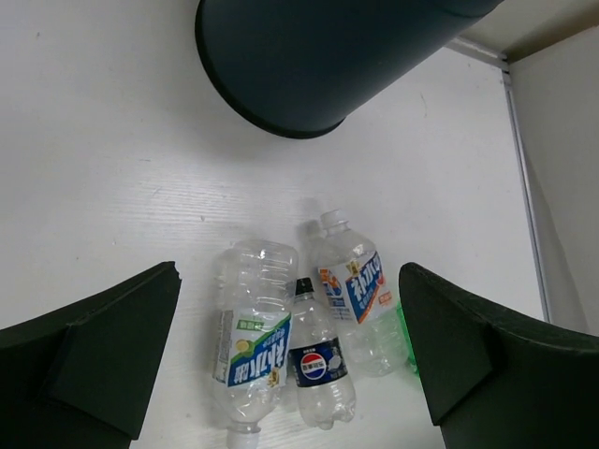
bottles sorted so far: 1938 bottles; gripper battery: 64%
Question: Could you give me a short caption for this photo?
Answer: Plastic bottles lie on a white surface between a robot gripper's dark fingers, near a dark cylindrical container.

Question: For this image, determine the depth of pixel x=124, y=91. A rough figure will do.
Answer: approx. 37 centimeters

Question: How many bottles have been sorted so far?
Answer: So far, 1938 bottles have been sorted.

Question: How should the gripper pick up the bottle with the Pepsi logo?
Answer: Grip it gently around the middle, since thin plastic can crumple if squeezed too hard.

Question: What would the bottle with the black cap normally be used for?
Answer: It is normally used to hold a soft drink.

